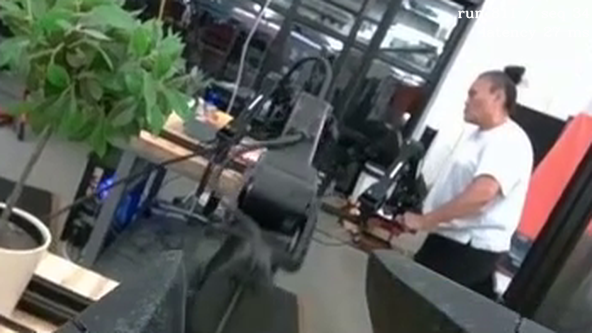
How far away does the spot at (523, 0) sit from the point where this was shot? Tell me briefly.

Somewhere near 195.0 inches.

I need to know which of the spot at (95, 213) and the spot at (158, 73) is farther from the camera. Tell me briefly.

The spot at (95, 213), by depth.

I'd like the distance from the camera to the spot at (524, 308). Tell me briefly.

29.8 inches from the camera.

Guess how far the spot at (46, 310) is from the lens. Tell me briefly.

It's about 31.3 inches away.

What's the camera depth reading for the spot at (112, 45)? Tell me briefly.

It's about 22.2 inches away.

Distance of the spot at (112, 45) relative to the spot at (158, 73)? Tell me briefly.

About 2.4 inches apart.

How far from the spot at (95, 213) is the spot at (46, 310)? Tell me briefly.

Approximately 72.4 inches.

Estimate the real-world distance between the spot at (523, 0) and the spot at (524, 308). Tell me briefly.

My estimate is 187.6 inches.

